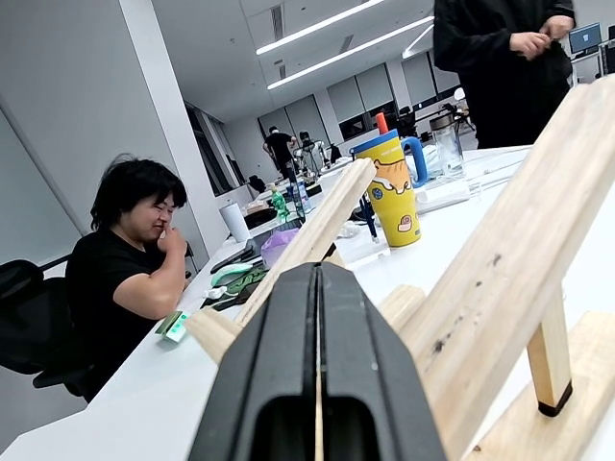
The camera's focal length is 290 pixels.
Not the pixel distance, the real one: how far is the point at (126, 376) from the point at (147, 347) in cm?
9.4
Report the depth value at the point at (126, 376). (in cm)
53.1
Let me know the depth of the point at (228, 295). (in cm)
69.6
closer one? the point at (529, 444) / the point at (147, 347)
point at (529, 444)
